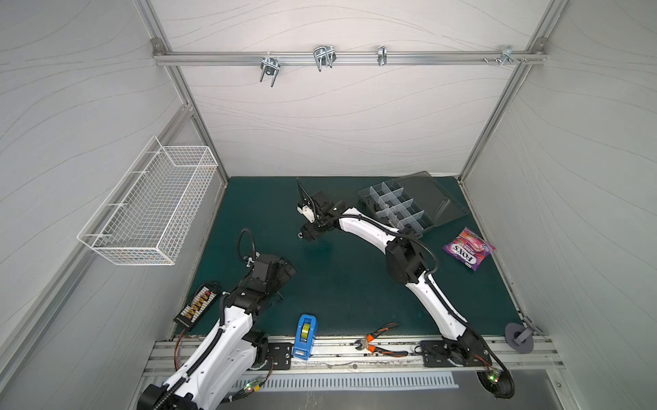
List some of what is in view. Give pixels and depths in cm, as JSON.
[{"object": "clear compartment organizer box", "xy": [418, 202], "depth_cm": 109.9}, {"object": "screwdriver bit set case", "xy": [206, 292], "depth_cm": 86.5}, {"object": "pink Fox's candy bag", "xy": [470, 249], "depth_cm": 96.6}]
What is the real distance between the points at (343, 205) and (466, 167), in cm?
77.1
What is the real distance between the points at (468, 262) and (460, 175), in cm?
51.5
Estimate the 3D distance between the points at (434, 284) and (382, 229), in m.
0.198
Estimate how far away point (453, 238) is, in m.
0.996
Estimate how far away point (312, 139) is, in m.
1.106
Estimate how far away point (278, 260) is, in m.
0.674
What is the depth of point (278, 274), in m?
0.759
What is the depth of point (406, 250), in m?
0.679
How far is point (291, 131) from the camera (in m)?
1.070
